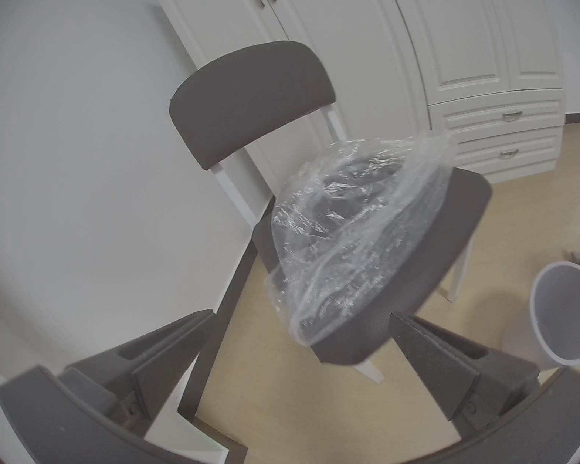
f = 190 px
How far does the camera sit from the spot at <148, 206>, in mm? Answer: 626 mm.
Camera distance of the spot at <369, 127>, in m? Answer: 0.650 m.
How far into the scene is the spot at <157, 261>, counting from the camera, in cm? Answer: 62.8 cm.
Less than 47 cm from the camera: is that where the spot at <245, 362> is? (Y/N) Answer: N.
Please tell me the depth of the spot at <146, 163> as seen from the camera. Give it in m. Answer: 0.628 m.
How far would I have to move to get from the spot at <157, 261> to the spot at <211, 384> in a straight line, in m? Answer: 0.538 m.
